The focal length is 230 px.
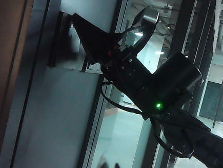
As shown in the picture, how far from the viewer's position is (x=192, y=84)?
14.73 inches

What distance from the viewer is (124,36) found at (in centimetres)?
38.6

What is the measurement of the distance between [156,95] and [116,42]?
10.8cm

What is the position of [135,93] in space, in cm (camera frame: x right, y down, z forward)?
(4.0, 1.6, 37.7)

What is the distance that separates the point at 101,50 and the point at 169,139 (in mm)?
180

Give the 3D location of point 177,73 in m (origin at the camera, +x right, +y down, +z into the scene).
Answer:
(0.108, -0.018, 0.371)

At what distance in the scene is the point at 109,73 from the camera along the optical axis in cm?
37.5

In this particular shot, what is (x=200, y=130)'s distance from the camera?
363mm

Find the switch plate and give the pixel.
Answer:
[66, 41]

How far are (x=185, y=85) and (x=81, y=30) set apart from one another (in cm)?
18.9

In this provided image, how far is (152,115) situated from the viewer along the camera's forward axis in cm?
37.8

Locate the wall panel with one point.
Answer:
(61, 125)

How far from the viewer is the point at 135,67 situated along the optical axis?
374mm

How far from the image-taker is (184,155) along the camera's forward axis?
1.193 ft

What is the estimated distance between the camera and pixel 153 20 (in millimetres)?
389

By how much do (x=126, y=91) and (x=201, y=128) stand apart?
0.444 ft
